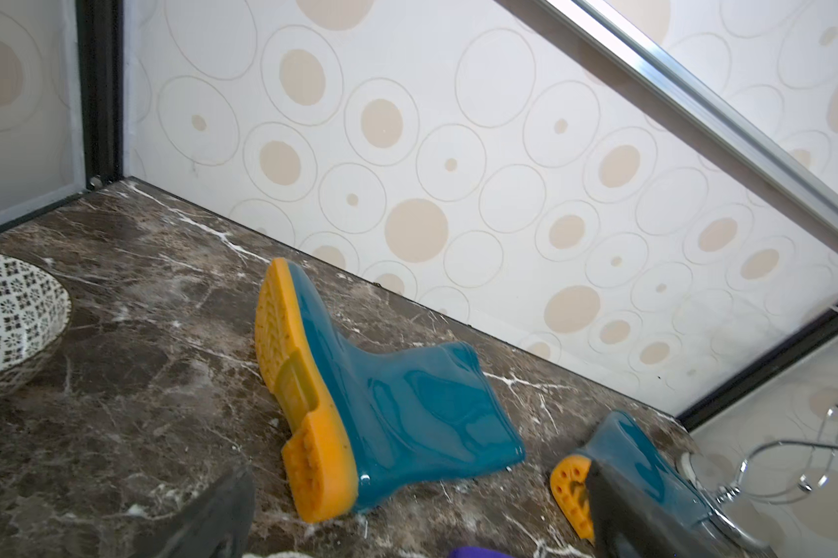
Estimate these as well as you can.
* **jaw tips to the yellow heel block @ (318,453) forward along the gripper's axis:** 10.5 cm
* **the yellow heel block @ (318,453) horizontal side vs hand:** left
